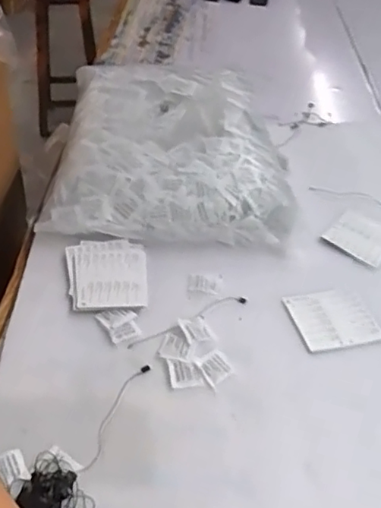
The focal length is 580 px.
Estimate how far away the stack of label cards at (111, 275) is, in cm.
77.2
